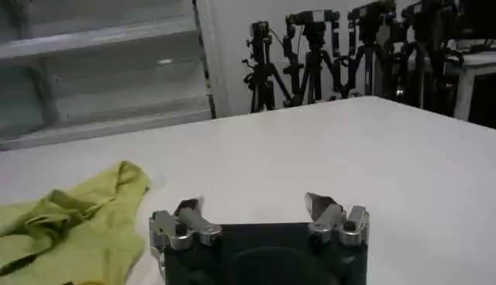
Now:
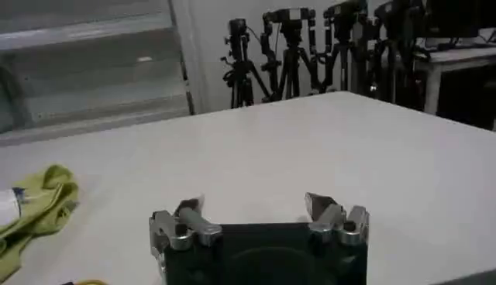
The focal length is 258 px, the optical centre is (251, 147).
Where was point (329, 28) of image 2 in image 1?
[353, 30]
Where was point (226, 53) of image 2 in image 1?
[248, 55]
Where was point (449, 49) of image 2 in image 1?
[484, 51]
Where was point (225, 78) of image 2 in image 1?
[246, 81]
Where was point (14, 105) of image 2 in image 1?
[45, 105]
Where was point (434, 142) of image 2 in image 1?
[479, 154]
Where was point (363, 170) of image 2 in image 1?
[401, 183]
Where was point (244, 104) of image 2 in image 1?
[265, 108]
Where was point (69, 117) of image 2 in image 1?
[94, 117]
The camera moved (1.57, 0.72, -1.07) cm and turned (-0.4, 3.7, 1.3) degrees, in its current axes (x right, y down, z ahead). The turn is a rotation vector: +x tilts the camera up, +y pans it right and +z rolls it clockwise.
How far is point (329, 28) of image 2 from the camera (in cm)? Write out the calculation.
In image 1: (353, 30)
Lens distortion: small
With the camera's turn undone = (353, 30) rotated by (0.4, -3.7, -1.3) degrees = (332, 28)
Shift in x = 332 - 329 = 3 px, too small to triangulate
Depth ≈ 138.1 cm
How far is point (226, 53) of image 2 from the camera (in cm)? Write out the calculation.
In image 1: (248, 55)
Lens distortion: small
With the camera's turn undone = (248, 55) rotated by (0.4, -3.7, -1.3) degrees = (229, 53)
Shift in x = 229 - 226 = 3 px, too small to triangulate
Depth ≈ 155.9 cm
